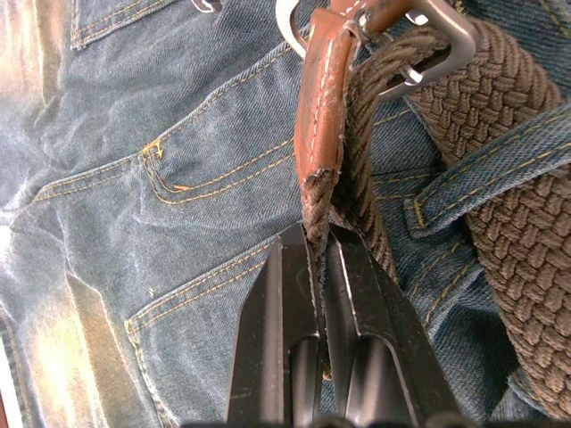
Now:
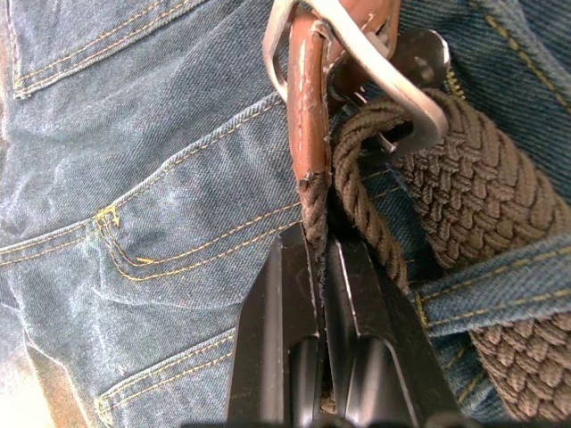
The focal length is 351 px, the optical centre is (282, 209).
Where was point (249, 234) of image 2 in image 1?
[275, 157]
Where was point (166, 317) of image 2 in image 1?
[196, 240]
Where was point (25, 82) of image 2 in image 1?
[82, 34]
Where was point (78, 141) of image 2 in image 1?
[130, 85]
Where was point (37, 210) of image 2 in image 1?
[89, 147]
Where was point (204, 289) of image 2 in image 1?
[231, 208]
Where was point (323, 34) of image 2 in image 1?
moved
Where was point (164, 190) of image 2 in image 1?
[205, 121]
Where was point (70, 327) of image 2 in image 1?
[108, 256]
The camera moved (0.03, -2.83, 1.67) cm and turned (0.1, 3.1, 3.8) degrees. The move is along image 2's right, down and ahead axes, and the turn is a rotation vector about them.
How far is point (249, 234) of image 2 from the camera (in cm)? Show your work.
Same point in image 1: (275, 157)
Lens distortion: small
With the camera's turn undone = (275, 157) rotated by (-0.1, -3.1, -3.8) degrees = (253, 159)
Disparity in y = 159 − 234 = -75 px
Pixels from centre = 159 − 209 = -50 px
Depth = (focal length × move down − pixels from centre × move ahead) / disparity = (351 × (-2.83) − (-50) × 1.67) / (-75) = (-993.33 − (-83.5)) / (-75) = -909.83 / (-75) = 12.1 cm
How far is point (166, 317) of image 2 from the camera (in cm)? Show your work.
Same point in image 1: (196, 240)
Lens distortion: small
With the camera's turn undone = (196, 240) rotated by (-0.1, -3.1, -3.8) degrees = (178, 247)
Disparity in y = 247 − 317 = -70 px
Pixels from centre = 247 − 209 = 38 px
Depth = (focal length × move down − pixels from centre × move ahead) / disparity = (351 × (-2.83) − 38 × 1.67) / (-70) = (-993.33 − 63.46) / (-70) = -1056.79 / (-70) = 15.1 cm
